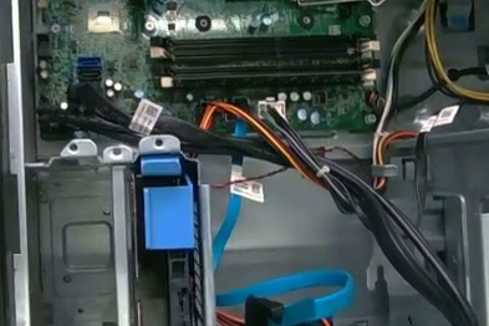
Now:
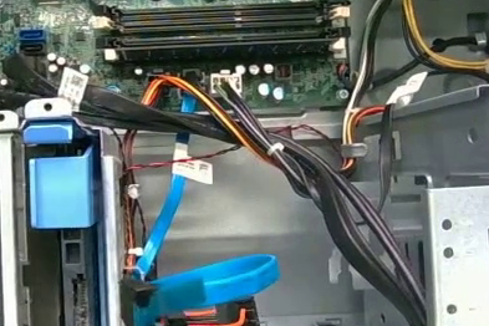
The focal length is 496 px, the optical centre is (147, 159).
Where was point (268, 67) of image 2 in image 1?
[306, 95]
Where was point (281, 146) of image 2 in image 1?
[328, 168]
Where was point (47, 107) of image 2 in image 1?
[158, 143]
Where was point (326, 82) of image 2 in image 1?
[356, 108]
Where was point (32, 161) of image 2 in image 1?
[146, 190]
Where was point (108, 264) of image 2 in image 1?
[206, 278]
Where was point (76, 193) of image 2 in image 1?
[183, 219]
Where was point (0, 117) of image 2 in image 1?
[116, 152]
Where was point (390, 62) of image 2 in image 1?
[411, 90]
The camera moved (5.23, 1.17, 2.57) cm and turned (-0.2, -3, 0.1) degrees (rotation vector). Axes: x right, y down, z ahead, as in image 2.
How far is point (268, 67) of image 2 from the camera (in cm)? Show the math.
Match in image 1: (306, 95)
Lens distortion: small
Without the rotation = (306, 95) rotated by (0.2, 3, -0.1) degrees = (335, 92)
Shift in x = 335 - 268 = 67 px
Pixels from centre = 335 - 147 = 188 px
Depth = (focal length · move right - pixels from centre · move ahead) / shift = (496 · 5.23 - 188 · 2.57) / 67 = (2594.08 - 483.16) / 67 = 2110.92 / 67 = 31.5 cm
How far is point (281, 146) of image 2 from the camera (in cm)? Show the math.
Match in image 1: (328, 168)
Lens distortion: small
Without the rotation = (328, 168) rotated by (0.2, 3, -0.1) degrees = (358, 166)
Shift in x = 358 - 281 = 77 px
Pixels from centre = 358 - 147 = 211 px
Depth = (focal length · move right - pixels from centre · move ahead) / shift = (496 · 5.23 - 211 · 2.57) / 77 = (2594.08 - 542.27) / 77 = 2051.81 / 77 = 26.6 cm
